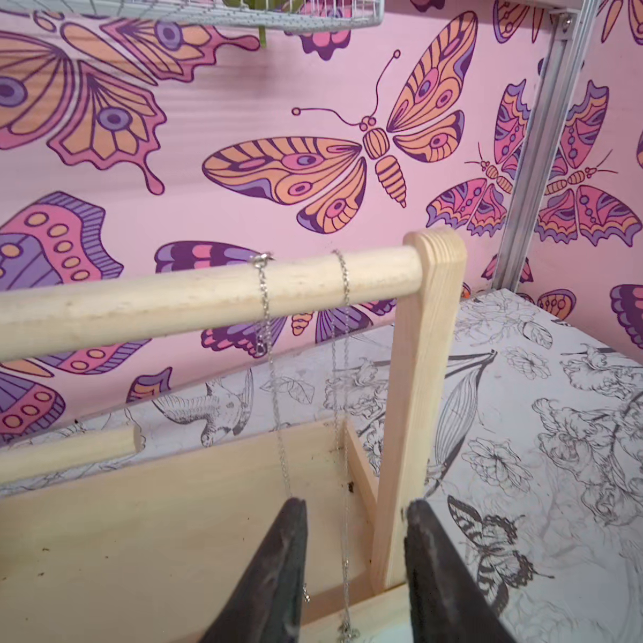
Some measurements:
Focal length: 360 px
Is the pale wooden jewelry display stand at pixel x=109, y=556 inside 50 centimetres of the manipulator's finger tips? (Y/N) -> Y
